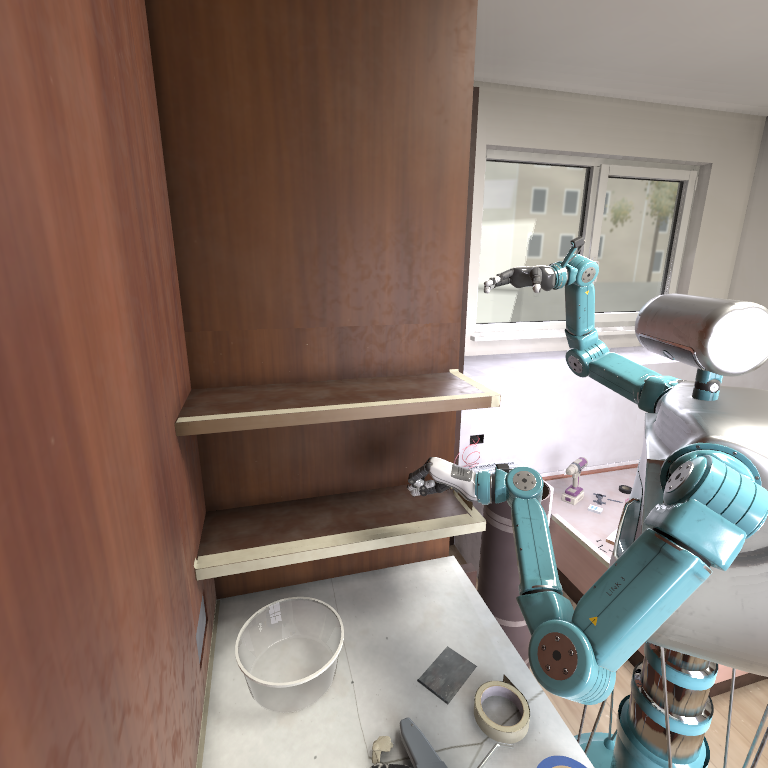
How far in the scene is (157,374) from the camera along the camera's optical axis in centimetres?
65.5

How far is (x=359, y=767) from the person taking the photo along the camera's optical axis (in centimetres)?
72.9

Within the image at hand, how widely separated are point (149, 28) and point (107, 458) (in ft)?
2.56

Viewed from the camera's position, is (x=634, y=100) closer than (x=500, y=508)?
No

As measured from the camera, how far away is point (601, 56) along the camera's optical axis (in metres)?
2.05

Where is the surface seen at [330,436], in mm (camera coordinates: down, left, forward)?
(127, 129, 1057)

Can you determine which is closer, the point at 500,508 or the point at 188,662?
the point at 188,662

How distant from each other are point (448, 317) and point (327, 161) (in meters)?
0.43

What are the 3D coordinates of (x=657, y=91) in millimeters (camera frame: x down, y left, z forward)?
(-1650, -1543, 2464)

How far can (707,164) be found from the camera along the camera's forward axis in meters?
2.89

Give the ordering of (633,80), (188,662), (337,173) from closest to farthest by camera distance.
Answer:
(188,662)
(337,173)
(633,80)

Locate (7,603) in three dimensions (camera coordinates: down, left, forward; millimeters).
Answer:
(130, 222, 258)

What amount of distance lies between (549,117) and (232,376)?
8.182ft

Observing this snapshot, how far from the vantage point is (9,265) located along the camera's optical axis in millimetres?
285

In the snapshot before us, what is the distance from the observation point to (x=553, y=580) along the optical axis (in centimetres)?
68.0

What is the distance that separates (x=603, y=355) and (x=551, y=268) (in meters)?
0.32

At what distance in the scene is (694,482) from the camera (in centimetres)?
58.1

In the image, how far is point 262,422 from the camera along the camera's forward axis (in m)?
0.79

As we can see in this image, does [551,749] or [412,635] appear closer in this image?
[551,749]

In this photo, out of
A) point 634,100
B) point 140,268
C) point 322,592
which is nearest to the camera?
point 140,268

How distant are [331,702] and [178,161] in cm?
107.0

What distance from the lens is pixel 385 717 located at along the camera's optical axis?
0.81 meters

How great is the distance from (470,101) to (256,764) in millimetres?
1325
